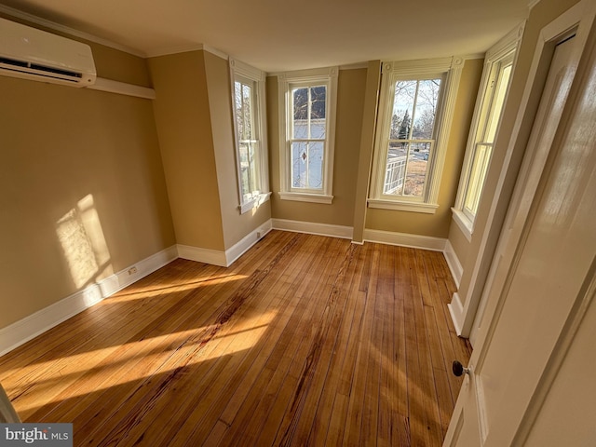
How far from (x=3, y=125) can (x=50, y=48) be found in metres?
0.59

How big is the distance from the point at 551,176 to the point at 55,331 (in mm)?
3041

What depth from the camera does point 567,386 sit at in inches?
14.9

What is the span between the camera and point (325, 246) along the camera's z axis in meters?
3.52

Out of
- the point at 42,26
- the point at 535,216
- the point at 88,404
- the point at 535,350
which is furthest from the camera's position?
the point at 42,26

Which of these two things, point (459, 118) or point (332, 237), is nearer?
point (459, 118)

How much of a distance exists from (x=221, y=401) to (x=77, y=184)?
2.08 m

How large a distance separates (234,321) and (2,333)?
1587 mm

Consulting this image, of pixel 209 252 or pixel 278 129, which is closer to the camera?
pixel 209 252

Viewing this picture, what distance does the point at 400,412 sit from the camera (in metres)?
1.40

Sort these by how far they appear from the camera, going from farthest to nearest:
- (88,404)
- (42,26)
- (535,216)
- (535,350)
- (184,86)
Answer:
(184,86) > (42,26) > (88,404) > (535,216) > (535,350)

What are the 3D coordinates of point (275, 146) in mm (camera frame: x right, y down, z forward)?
(-347, -1169, 3672)

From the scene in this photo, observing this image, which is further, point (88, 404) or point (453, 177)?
point (453, 177)

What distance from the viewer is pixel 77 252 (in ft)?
6.89

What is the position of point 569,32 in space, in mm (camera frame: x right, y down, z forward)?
(1259, -887, 1119)

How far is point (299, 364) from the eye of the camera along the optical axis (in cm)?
168

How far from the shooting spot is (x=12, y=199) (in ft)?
5.53

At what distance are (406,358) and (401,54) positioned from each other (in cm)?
297

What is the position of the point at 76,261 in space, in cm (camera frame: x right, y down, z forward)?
(-192, 33, 210)

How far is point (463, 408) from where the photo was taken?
0.83m

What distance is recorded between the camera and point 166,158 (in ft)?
8.93

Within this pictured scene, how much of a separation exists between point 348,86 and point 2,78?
10.1ft

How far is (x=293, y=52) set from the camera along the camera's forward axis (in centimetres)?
251
